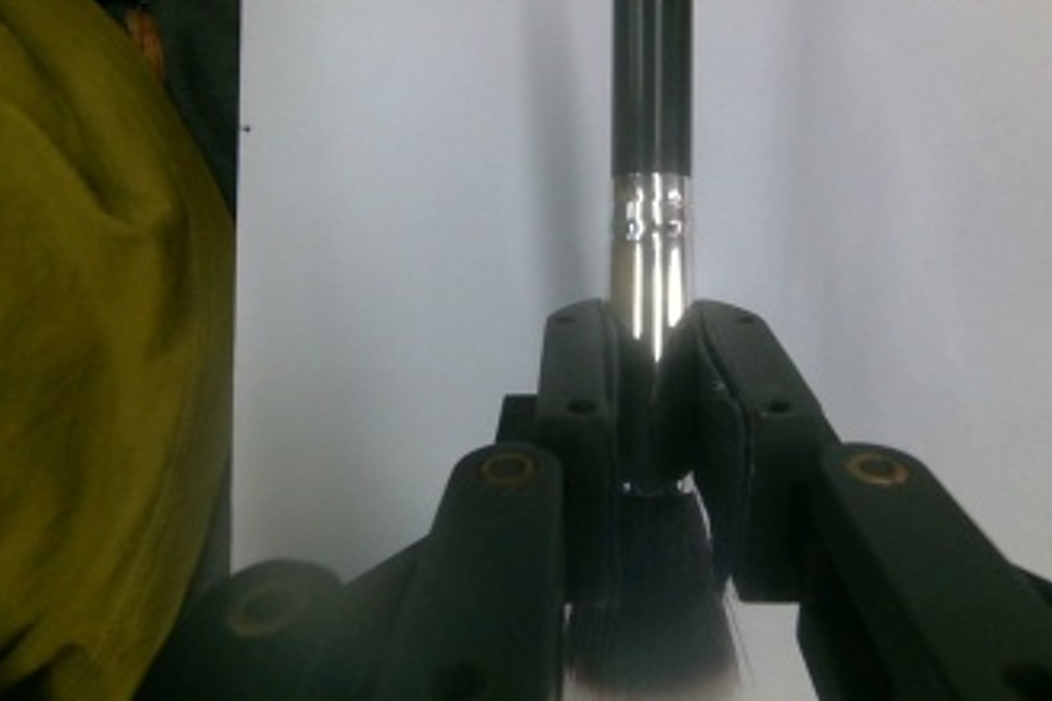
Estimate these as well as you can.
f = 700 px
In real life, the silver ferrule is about 2.1 centimeters long.
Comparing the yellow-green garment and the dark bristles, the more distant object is the yellow-green garment.
